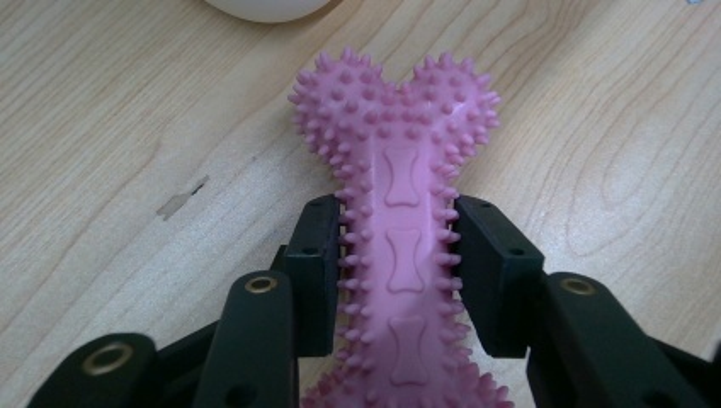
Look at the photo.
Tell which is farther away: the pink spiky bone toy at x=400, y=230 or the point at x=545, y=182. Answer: The point at x=545, y=182.
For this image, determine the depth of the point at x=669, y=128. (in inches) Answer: About 5.1 inches.
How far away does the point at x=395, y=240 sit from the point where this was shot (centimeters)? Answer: About 8.6 centimeters.
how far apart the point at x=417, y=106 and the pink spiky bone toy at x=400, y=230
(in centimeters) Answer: About 3.1 centimeters.
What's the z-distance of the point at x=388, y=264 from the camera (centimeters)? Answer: About 8.5 centimeters.
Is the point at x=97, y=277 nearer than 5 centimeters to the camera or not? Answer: No.
